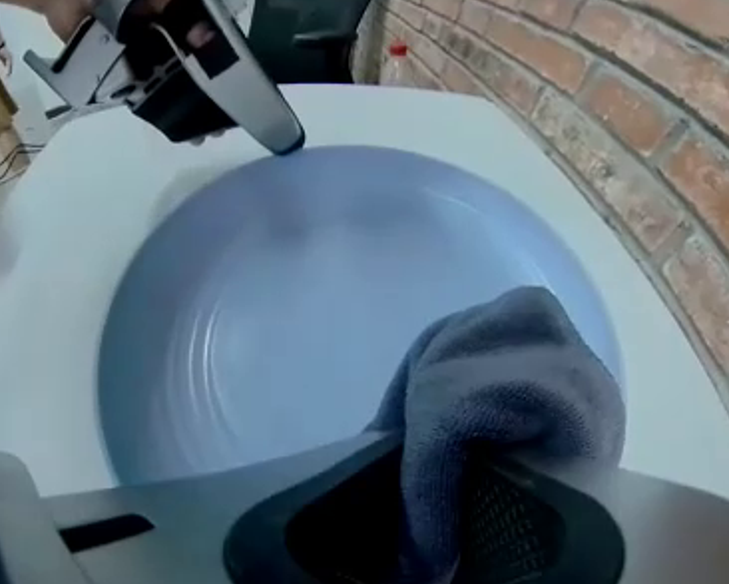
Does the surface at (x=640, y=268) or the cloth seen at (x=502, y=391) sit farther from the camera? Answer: surface at (x=640, y=268)
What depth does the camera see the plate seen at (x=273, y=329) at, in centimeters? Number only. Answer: 16.8
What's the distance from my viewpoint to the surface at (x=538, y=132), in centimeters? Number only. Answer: 30.8
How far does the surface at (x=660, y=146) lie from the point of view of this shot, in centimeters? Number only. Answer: 16.3
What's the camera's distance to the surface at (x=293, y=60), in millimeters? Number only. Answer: 900
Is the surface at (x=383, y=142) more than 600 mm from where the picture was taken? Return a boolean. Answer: False
